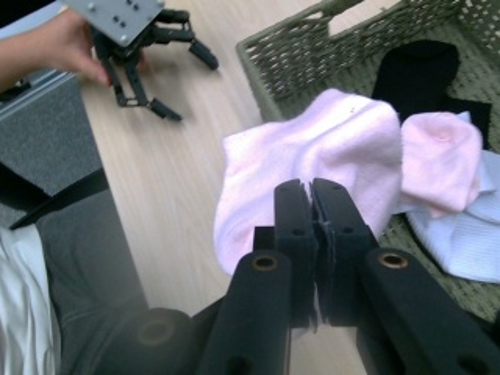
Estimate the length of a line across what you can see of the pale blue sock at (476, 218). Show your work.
Actual span ≈ 12.4 cm
Edge pixels: (460, 277), (494, 154)
Apparent span = √((494 - 460)² + (277 - 154)²) = 128 px
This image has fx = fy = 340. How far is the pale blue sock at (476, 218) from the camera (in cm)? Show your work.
Depth = focal length × actual span / apparent span = 340 × 12.4 / 128 = 32.9 cm
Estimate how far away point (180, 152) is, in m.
0.406
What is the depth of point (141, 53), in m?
0.423
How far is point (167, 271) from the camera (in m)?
0.367
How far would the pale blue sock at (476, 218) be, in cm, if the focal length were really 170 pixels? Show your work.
Depth = focal length × actual span / apparent span = 170 × 12.4 / 128 = 16.5 cm
